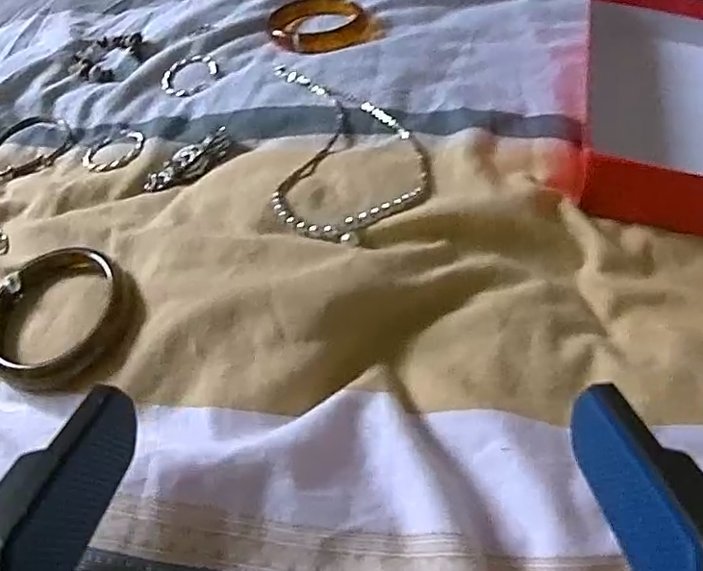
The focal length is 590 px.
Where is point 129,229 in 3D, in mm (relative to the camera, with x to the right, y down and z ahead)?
(-109, -26, 275)

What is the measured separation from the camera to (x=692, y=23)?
0.345 meters

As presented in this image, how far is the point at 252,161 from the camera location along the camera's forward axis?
1.016 ft

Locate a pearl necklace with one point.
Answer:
(355,184)

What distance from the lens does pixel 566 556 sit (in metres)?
0.167

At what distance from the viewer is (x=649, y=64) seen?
345 mm

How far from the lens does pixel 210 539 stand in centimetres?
17.3

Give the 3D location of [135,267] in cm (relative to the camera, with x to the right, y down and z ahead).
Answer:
(-9.7, -0.7, 25.2)

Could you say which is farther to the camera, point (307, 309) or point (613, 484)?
point (307, 309)

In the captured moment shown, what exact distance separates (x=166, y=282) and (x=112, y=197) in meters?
0.094

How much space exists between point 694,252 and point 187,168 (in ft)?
0.885

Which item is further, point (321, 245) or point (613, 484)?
point (321, 245)

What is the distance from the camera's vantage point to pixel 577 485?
0.598 feet

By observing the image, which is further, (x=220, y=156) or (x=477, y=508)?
(x=220, y=156)

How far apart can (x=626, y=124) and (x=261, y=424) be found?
26.1 cm

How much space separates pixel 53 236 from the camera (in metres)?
0.278

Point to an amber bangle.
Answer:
[321,25]

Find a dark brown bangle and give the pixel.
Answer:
[59,315]

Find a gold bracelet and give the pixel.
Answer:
(25, 147)

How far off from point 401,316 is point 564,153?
137mm

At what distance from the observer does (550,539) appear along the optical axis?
0.171m
